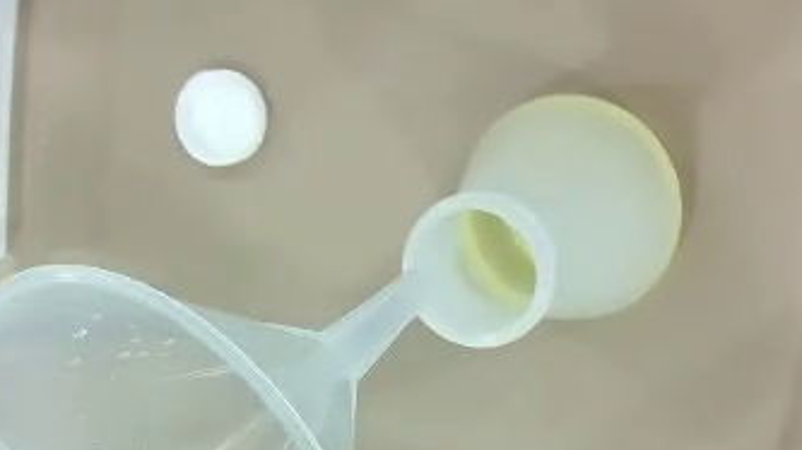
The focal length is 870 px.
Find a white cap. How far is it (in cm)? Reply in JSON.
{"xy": [222, 114], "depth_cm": 47.0}
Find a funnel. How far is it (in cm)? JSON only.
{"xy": [138, 427], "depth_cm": 18.4}
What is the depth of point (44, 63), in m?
0.53
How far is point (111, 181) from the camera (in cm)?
52.7
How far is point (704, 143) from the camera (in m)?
0.37
